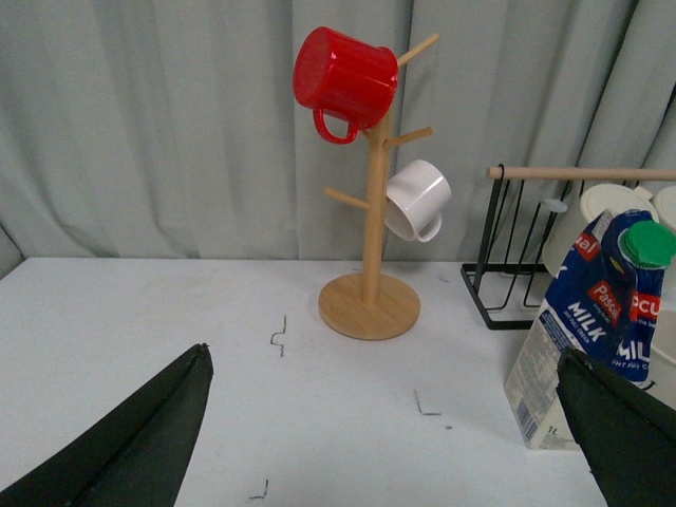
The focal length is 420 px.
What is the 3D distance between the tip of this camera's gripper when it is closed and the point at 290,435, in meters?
0.311

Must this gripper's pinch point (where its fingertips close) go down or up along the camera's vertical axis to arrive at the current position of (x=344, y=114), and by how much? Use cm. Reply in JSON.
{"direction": "up", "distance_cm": 15.0}

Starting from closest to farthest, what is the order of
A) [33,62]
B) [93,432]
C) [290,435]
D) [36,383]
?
[93,432], [290,435], [36,383], [33,62]

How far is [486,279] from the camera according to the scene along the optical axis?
592mm

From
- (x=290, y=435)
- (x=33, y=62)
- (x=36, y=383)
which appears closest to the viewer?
(x=290, y=435)

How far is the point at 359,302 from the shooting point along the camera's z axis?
1.709ft

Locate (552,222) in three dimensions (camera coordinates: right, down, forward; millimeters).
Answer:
(240, -42, 468)

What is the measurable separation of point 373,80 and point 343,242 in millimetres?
279

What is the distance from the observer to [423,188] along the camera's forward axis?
46.1cm

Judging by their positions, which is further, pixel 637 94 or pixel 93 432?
pixel 637 94

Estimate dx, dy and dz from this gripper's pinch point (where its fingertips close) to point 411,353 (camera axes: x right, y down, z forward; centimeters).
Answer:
(7.2, 8.2, 36.5)

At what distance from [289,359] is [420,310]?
0.179 meters

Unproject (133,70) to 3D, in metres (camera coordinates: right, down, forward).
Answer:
(-0.227, -0.210, 0.464)

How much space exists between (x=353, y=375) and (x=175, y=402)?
0.371 metres

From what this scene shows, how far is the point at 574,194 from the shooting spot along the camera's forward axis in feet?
1.750

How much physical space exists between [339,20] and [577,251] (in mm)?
323

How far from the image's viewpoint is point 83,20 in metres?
0.423

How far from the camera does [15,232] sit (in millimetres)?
592

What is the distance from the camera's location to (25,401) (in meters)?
0.403

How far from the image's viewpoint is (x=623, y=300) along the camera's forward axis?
300 millimetres

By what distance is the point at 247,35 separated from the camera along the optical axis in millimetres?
443

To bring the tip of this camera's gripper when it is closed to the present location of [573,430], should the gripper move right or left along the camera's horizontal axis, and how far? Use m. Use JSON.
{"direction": "right", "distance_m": 0.044}

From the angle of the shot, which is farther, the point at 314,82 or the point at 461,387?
the point at 461,387

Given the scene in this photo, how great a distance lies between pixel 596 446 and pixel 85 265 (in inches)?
26.38

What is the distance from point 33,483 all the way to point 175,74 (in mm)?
476

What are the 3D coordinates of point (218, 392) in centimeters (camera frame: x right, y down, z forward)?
(-11.9, 13.1, 41.6)

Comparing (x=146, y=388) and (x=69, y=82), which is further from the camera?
(x=69, y=82)
